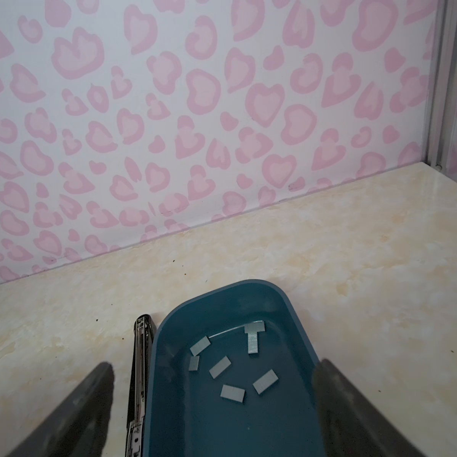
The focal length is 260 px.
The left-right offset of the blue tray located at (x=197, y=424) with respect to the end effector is 1.4 centimetres to the left.
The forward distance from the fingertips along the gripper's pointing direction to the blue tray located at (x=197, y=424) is 9.7 centimetres.
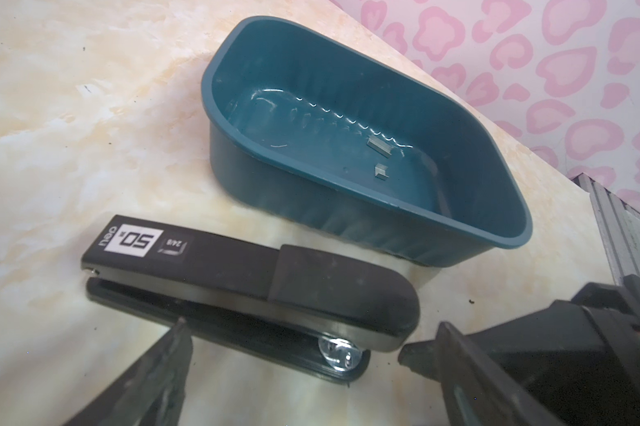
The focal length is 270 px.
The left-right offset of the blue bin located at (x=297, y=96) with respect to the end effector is 1.0 centimetres to the left.
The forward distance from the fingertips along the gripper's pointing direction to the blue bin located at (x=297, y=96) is 22.1 centimetres.
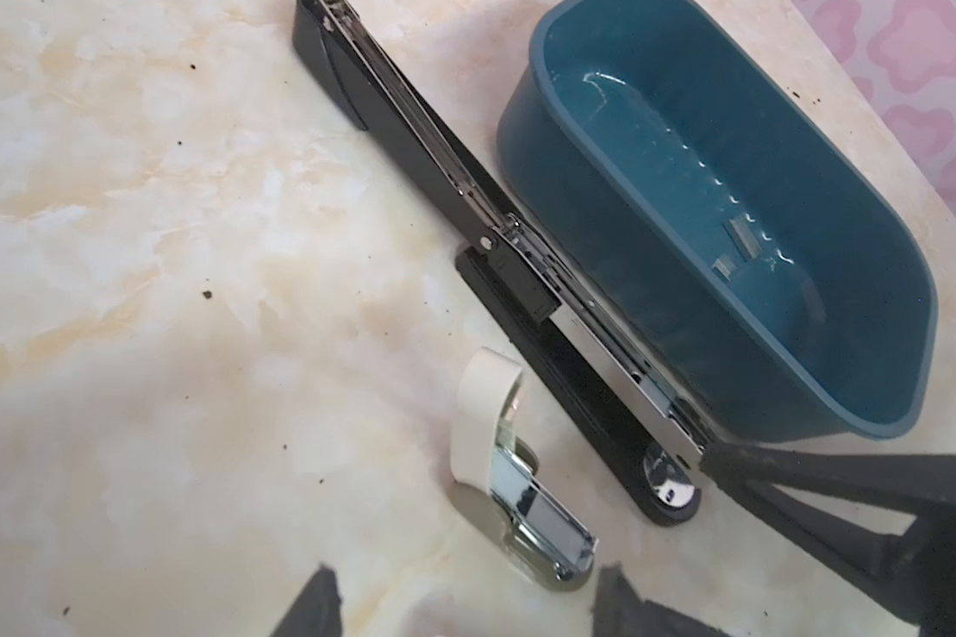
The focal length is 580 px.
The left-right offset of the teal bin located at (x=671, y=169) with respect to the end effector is 13.7 centimetres to the right.
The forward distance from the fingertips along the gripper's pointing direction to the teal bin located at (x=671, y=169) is 29.4 centimetres.
